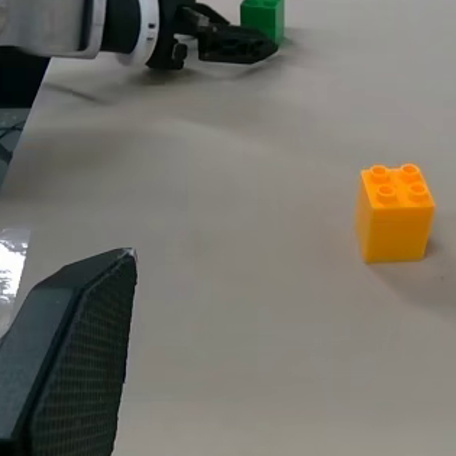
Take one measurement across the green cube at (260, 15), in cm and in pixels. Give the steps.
Physical size: about 3.4 cm
Opposite edges: (241, 15), (284, 15)
Apparent size = 284 - 241 = 43 px
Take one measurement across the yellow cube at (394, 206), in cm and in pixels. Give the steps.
Physical size: about 4.3 cm
Opposite edges: (393, 169), (397, 261)
Apparent size = sqrt((397 - 393)^2 + (261 - 169)^2) = 92 px
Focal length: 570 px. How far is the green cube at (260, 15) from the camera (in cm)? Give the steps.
Distance = focal length * physical size / apparent size = 570 * 3.4 / 43 = 45.1 cm
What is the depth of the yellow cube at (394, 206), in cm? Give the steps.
Distance = focal length * physical size / apparent size = 570 * 4.3 / 92 = 26.6 cm
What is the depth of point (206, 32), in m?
0.415
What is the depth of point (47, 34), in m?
0.353
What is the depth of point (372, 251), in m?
0.263
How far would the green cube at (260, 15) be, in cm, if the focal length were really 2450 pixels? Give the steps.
Distance = focal length * physical size / apparent size = 2450 * 3.4 / 43 = 193.7 cm
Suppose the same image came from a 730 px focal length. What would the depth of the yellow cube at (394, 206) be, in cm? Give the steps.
Distance = focal length * physical size / apparent size = 730 * 4.3 / 92 = 34.1 cm
